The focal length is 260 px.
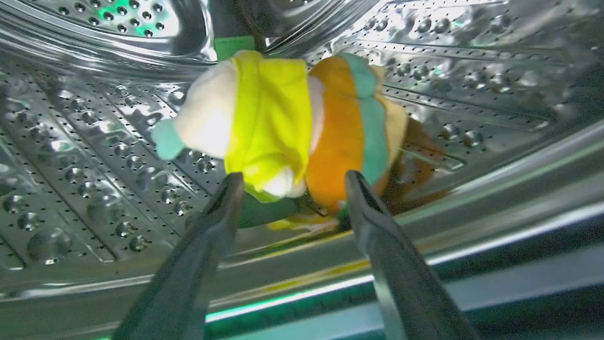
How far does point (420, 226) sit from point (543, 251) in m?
0.041

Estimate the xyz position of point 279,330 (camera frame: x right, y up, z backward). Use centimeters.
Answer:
(-0.9, -6.6, -10.6)

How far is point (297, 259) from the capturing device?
121 millimetres

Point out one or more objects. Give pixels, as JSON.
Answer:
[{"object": "plush laundry", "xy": [283, 128]}]

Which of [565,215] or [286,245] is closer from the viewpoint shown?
[565,215]

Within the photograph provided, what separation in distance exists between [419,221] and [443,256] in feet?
0.063

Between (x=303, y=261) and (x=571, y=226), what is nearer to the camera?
(x=571, y=226)

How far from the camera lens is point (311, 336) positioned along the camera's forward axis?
4.09 inches

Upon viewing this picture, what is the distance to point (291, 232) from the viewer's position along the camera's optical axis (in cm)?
13.7

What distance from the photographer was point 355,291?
0.105 metres

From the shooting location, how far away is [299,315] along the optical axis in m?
0.107

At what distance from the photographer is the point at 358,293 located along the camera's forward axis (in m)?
0.105

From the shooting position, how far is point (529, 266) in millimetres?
85

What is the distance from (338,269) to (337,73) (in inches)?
4.38

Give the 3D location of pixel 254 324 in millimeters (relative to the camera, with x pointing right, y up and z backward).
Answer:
(-20, -65, -107)

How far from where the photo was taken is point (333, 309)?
0.345 ft
